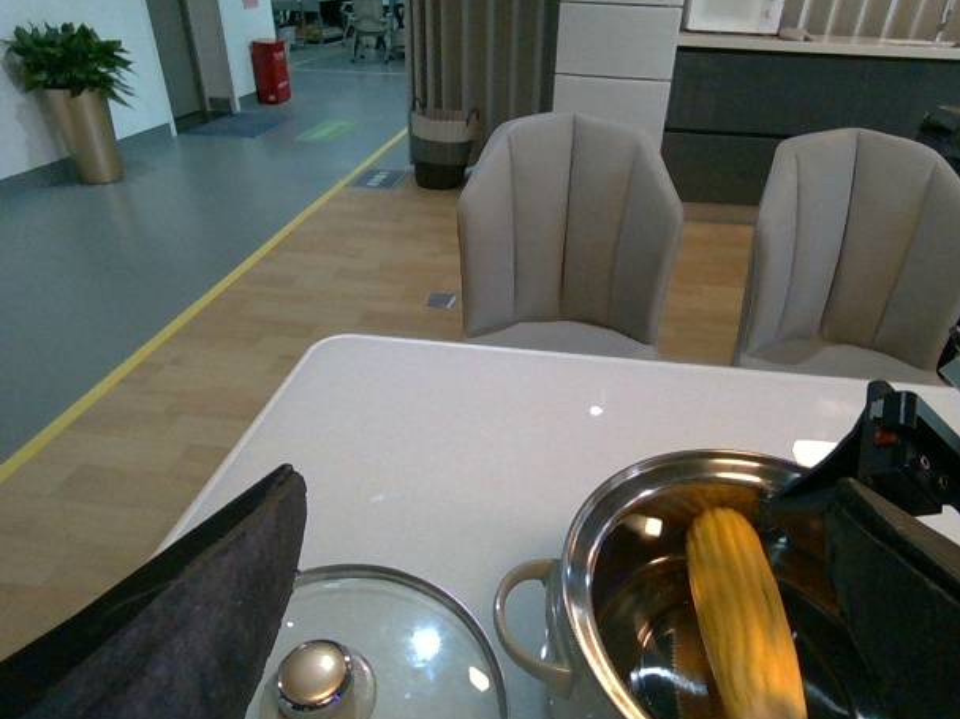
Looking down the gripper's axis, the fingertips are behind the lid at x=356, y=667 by 6.9 inches.
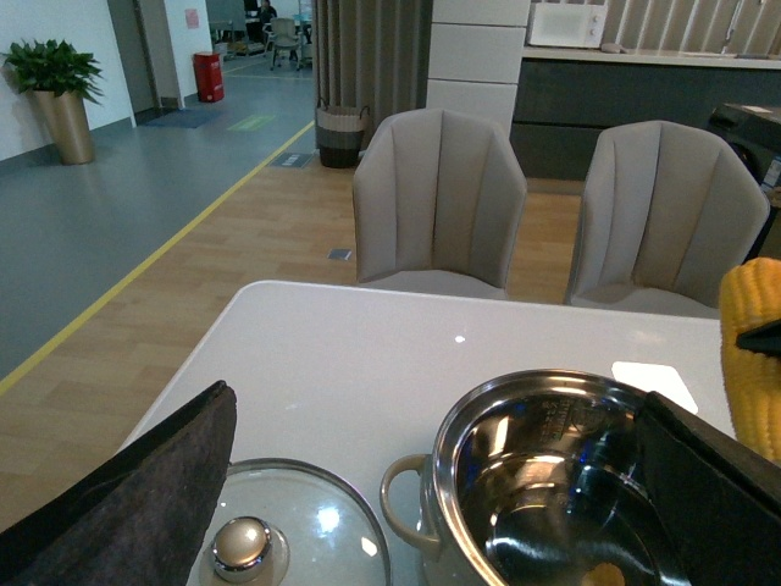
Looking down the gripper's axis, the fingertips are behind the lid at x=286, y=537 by 7.7 inches.
